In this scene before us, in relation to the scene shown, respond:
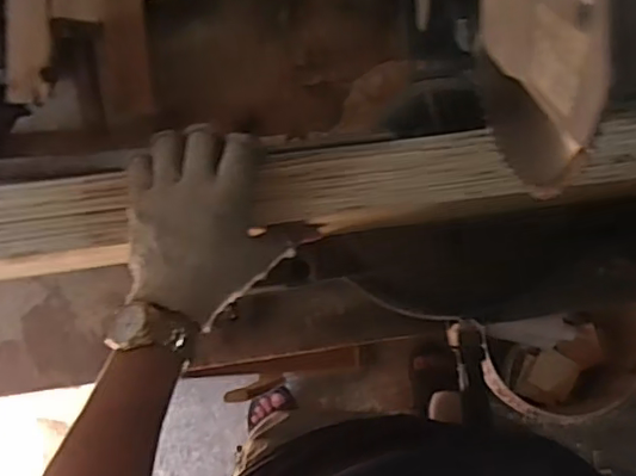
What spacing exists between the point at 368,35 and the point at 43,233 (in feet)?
1.113

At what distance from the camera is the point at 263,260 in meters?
0.540

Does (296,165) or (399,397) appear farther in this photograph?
(399,397)

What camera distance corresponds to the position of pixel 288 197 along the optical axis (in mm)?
533

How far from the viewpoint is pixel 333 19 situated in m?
0.662

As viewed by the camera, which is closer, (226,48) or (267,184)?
(267,184)

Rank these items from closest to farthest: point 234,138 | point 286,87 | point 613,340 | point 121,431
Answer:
point 121,431 → point 234,138 → point 286,87 → point 613,340

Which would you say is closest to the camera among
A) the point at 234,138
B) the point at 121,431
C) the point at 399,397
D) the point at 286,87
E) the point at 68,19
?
the point at 121,431

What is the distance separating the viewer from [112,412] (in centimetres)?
45.5

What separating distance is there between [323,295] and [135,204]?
201 mm

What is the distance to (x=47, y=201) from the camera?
0.538m

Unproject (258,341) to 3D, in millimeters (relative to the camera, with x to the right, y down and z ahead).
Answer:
(-54, 98, 632)

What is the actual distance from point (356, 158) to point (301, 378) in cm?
82.8

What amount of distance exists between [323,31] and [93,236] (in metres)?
0.293

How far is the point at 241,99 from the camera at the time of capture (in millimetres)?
661

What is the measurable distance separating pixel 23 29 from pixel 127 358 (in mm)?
299

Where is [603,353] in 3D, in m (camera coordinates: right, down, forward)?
(0.483, 0.196, 1.091)

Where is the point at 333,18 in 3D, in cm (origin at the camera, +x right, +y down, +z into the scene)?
(1.7, -20.5, 66.1)

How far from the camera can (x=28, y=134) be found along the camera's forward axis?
654 millimetres

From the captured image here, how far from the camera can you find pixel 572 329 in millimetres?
1083

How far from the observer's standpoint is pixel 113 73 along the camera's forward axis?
1.977 ft

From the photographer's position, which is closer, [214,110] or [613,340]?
[214,110]

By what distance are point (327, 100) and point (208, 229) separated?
0.224 metres
